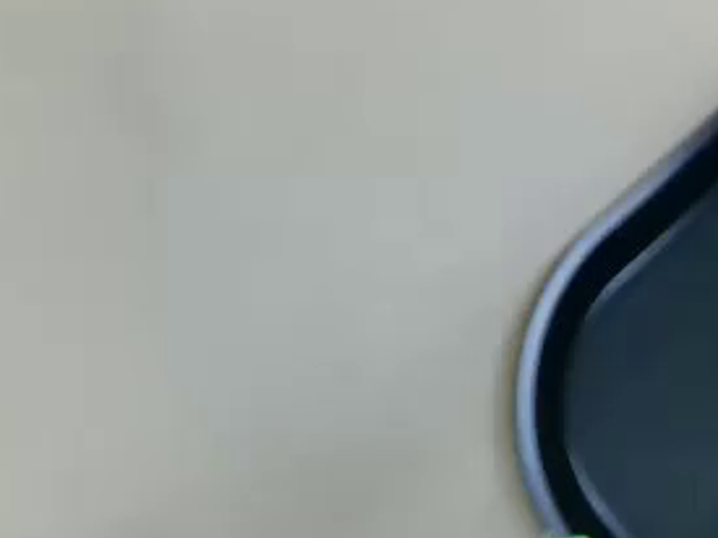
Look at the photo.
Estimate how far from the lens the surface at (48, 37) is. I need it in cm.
The surface at (48, 37) lies at roughly 26.1 cm from the camera.

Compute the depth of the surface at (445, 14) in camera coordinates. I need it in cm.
The z-distance from the camera to the surface at (445, 14) is 25.7 cm.

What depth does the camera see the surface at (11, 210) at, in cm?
The distance from the camera to the surface at (11, 210) is 25.4 cm.

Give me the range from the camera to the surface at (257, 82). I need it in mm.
The range from the camera to the surface at (257, 82) is 256 mm.

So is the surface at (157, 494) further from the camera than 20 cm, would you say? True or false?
true

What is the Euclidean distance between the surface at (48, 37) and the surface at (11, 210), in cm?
Going straight from the surface at (48, 37) to the surface at (11, 210) covers 5.2 cm.

